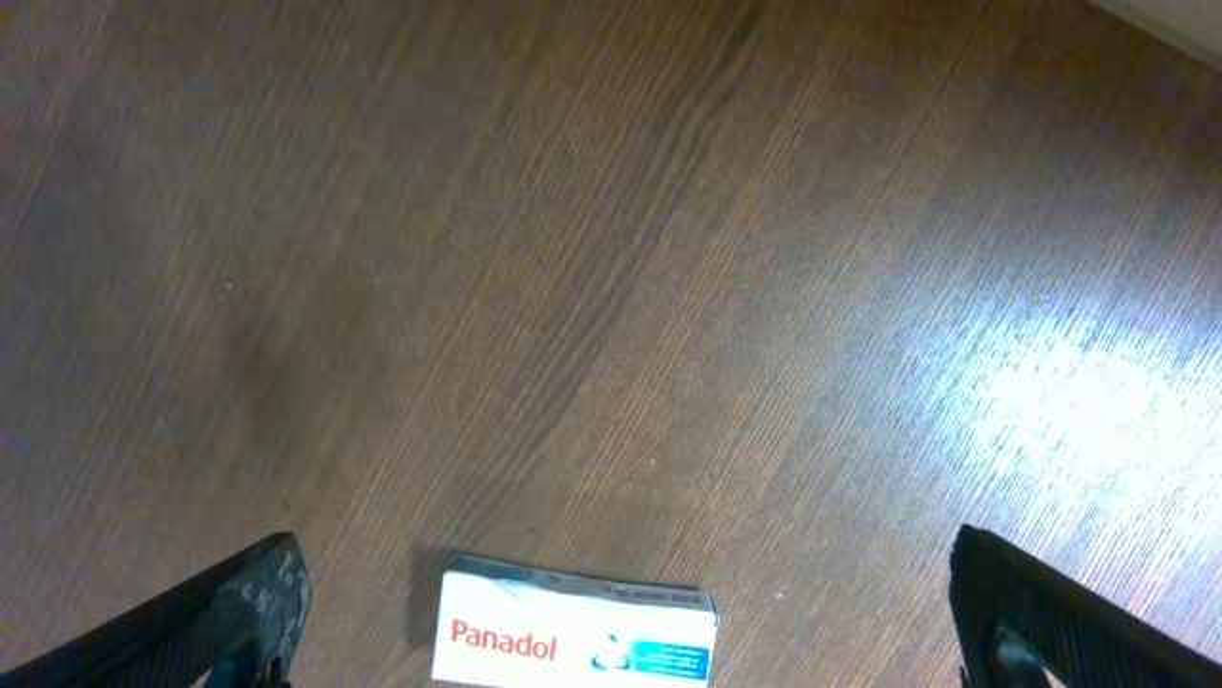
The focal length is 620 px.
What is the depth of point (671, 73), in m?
0.283
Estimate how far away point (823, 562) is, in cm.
29.3
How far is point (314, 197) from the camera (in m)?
0.293
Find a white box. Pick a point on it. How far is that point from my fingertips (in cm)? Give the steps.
Where the fingertips would meet: at (604, 569), depth ~ 9.5 cm
White box: at (541, 627), depth ~ 26.9 cm
Forward = object depth - fingertip depth = 26.9 - 9.5 = 17.4 cm
Right of the fingertips ~ -2.8 cm
Down from the fingertips ~ 8.9 cm
Total distance = sqrt(forward**2 + right**2 + down**2) = sqrt(17.4**2 + (-2.8)**2 + 8.9**2) = 19.7 cm
